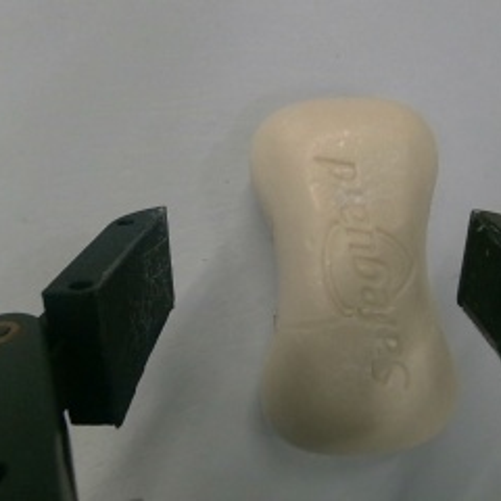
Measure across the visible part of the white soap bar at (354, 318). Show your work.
True size: about 9.0 cm
Endpoints: (346, 98), (360, 451)
Apparent size = sqrt((360 - 346)^2 + (451 - 98)^2) = 353 px
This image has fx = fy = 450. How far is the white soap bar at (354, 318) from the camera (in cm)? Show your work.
Depth = focal length * true size / apparent size = 450 * 9.0 / 353 = 11.5 cm
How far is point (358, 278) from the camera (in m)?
0.11
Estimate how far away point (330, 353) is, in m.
0.11
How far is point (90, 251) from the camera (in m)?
0.08
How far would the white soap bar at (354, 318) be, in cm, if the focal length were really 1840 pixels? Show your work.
Depth = focal length * true size / apparent size = 1840 * 9.0 / 353 = 46.9 cm
